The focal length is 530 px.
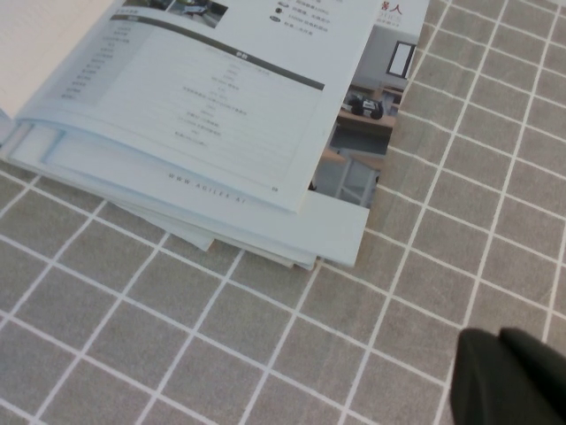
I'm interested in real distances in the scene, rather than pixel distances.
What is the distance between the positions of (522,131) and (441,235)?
12.5cm

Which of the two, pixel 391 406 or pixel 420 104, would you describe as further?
pixel 420 104

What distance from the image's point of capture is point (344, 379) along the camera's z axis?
0.992 feet

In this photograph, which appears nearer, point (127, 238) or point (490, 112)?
point (127, 238)

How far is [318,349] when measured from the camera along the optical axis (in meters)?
0.309

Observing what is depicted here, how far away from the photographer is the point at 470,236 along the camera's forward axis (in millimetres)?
362

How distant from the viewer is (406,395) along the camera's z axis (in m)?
0.302

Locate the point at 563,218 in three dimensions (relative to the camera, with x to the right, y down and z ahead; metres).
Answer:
(0.198, -0.004, 0.379)

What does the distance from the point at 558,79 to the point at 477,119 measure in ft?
0.317

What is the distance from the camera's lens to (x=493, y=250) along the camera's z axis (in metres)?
0.358

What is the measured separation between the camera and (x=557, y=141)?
416 mm

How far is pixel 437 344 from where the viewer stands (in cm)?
31.9

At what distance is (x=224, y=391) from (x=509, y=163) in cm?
26.4

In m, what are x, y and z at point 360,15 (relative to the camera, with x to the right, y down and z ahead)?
(0.066, -0.174, 0.451)

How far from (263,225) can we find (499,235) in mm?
161

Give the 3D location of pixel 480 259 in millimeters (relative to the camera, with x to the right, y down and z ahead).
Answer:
(131, 23, 353)

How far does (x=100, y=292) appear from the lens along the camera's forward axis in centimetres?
31.2

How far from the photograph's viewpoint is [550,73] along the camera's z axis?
456mm

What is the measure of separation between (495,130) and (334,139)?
132mm

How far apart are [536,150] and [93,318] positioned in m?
0.335
